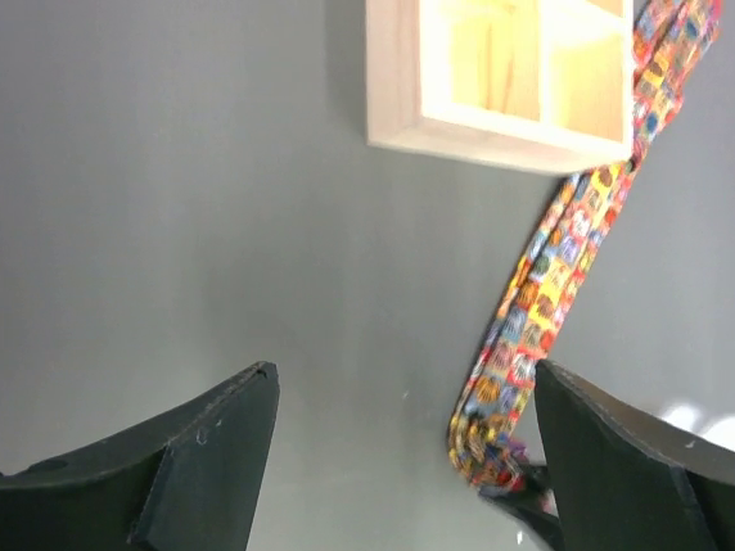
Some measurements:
Along the gripper's pointing direction, how far is the fingertip plane from the fabric at <675, 31> (centimetres)? Digits only.

37

how far is the fabric at <675, 31> off the gripper centerline, left or right (centimetres)? Digits only. Count right as positive.

23

